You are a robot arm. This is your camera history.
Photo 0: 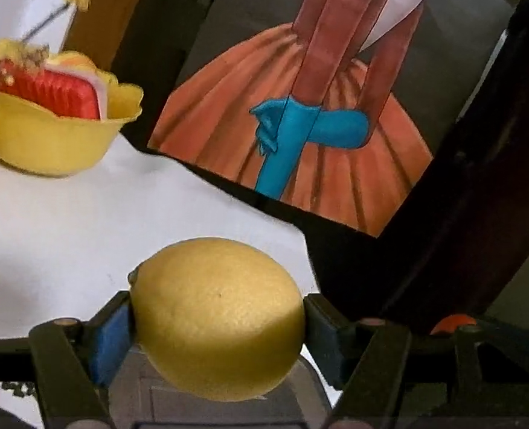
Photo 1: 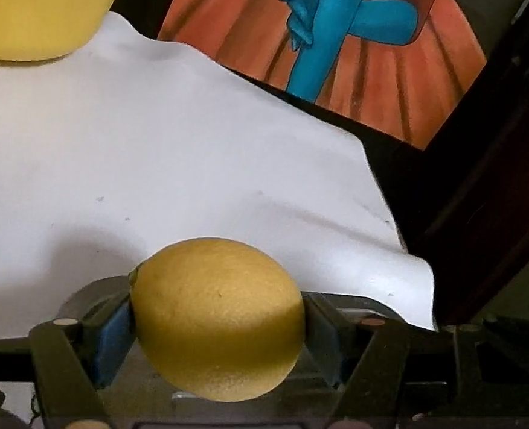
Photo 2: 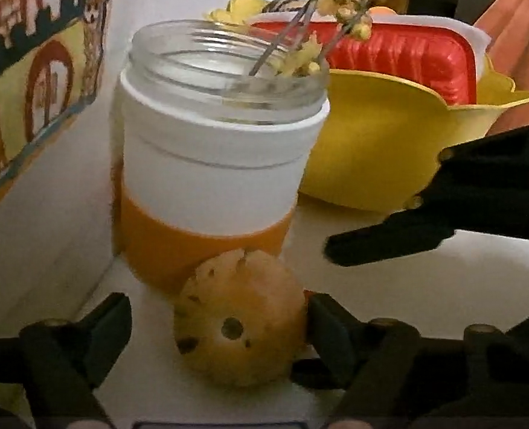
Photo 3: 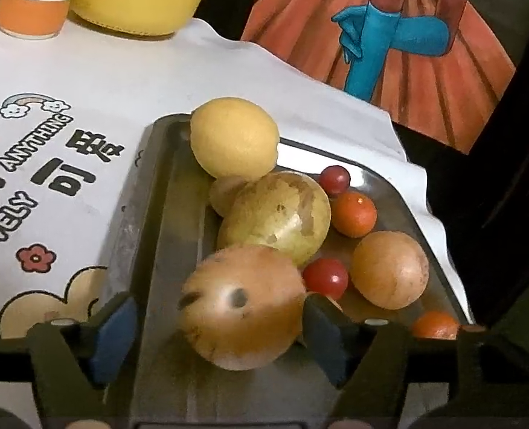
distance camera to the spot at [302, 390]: 19.2 centimeters
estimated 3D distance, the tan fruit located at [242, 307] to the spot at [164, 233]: 11.8 centimeters
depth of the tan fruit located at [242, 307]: 13.5 centimeters
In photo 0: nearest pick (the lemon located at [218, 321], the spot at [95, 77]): The lemon located at [218, 321]
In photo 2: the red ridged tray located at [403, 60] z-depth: 23.7 centimeters
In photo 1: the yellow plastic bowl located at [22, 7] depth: 24.9 centimeters
